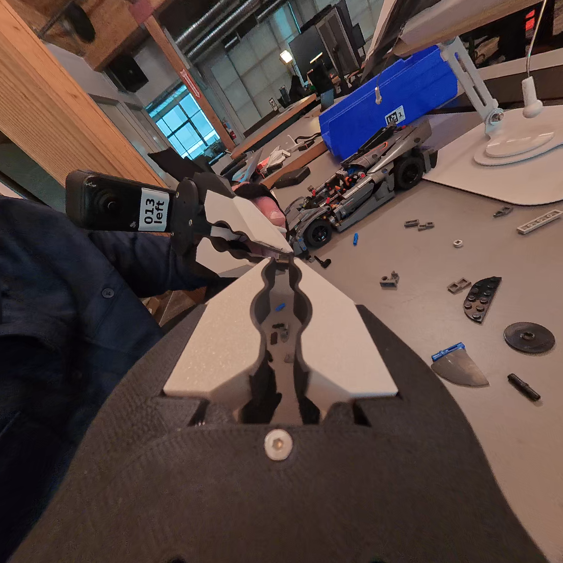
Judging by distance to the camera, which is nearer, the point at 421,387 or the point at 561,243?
the point at 421,387

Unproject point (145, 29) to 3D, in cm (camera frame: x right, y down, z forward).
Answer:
(-229.0, -426.0, 398.8)

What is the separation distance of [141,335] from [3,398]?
158 mm

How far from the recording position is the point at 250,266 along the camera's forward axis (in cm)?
16.2

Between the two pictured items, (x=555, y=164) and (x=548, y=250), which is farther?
(x=555, y=164)

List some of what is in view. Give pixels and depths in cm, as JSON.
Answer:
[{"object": "blue bin", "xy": [396, 100], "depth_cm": 52.5}, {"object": "half-built grey toy car", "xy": [362, 188], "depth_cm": 35.2}, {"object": "dark blue sleeve", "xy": [76, 304], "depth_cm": 30.5}, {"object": "grey counter", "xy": [426, 304], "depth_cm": 21.9}, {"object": "grey curved panel", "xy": [456, 370], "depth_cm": 16.7}, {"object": "short black pin", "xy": [523, 387], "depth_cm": 14.3}]

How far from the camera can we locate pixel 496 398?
0.15 metres

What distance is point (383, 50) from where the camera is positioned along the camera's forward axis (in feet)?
1.19

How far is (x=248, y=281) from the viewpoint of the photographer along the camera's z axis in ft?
0.36

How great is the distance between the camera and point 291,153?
915mm

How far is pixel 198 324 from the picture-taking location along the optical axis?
85mm

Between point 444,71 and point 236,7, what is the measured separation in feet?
20.80

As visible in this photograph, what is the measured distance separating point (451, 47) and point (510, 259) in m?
0.28

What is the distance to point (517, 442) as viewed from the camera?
0.13 m

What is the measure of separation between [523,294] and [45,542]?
0.882 feet

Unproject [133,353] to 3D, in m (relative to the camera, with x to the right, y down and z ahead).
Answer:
(-0.213, 0.104, 0.341)

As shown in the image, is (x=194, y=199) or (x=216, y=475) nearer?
(x=216, y=475)

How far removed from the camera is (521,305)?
0.584 ft
